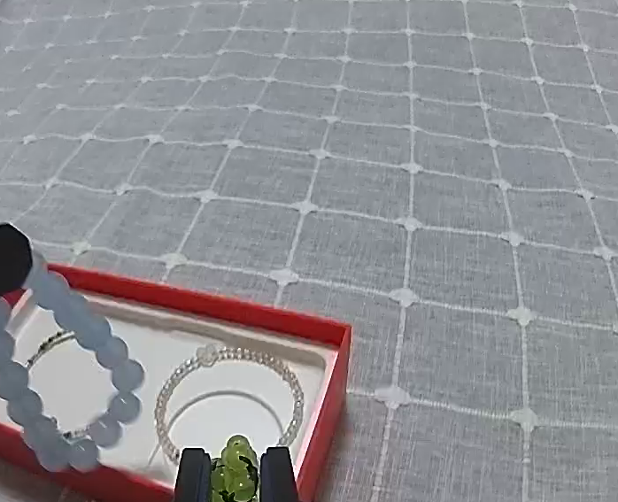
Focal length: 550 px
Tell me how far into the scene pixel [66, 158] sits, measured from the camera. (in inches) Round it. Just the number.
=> 18
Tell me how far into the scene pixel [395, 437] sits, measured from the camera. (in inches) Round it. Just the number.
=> 10
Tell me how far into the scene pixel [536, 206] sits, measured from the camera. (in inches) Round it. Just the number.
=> 15
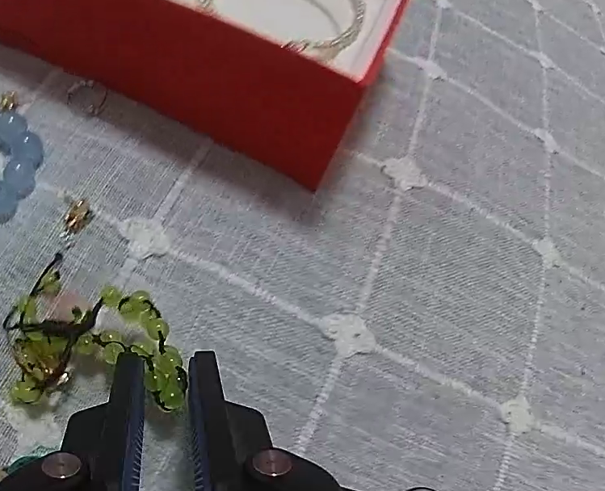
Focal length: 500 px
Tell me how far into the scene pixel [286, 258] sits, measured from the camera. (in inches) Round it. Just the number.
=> 6
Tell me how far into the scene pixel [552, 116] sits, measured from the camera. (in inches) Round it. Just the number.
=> 9
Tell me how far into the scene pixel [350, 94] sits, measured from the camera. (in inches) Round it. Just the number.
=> 5
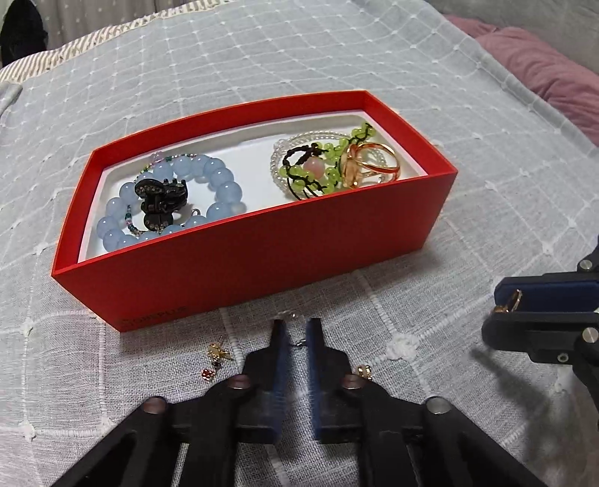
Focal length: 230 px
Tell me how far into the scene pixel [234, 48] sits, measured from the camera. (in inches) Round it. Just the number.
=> 18
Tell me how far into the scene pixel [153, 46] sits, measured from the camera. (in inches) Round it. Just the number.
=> 18
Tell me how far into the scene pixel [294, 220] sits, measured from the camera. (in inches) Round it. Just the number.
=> 4
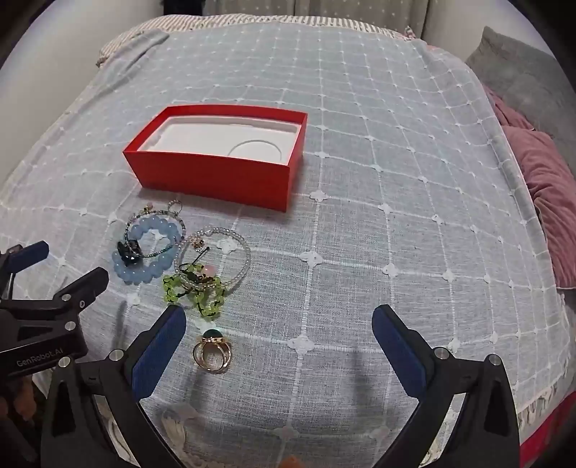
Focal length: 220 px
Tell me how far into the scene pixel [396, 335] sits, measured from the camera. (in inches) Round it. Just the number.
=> 3
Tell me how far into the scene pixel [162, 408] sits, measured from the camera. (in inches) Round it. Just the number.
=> 4
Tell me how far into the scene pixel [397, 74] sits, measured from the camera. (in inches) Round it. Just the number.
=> 17
